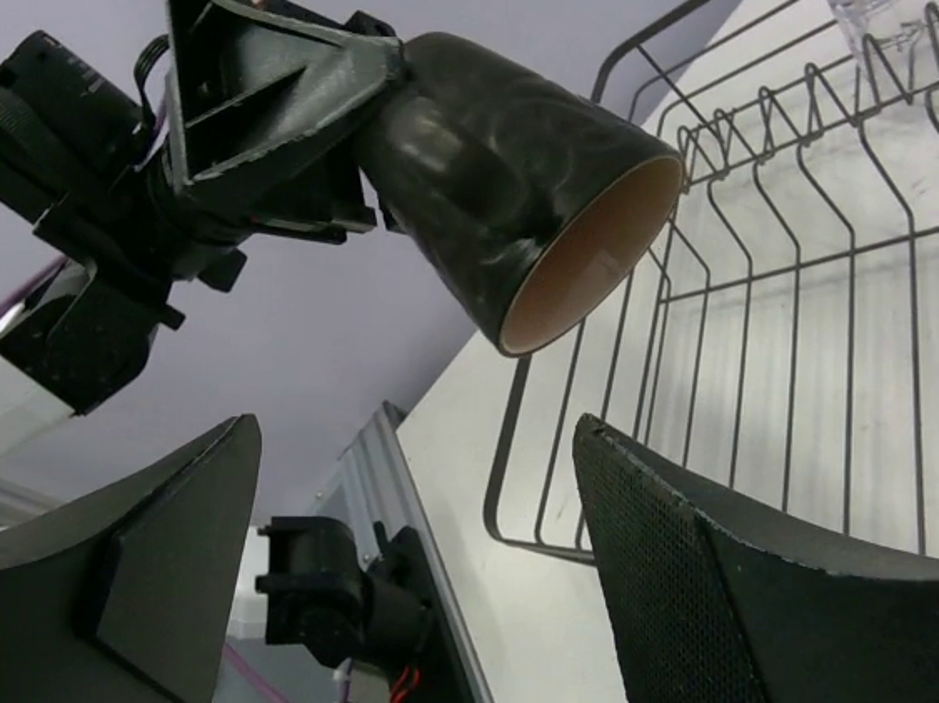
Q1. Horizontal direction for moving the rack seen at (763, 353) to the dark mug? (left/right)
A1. Left.

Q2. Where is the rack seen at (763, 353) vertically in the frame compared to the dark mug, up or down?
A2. Down.

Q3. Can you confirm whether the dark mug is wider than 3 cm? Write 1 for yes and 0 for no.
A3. 1

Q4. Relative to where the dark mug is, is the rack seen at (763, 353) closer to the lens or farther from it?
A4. Farther.

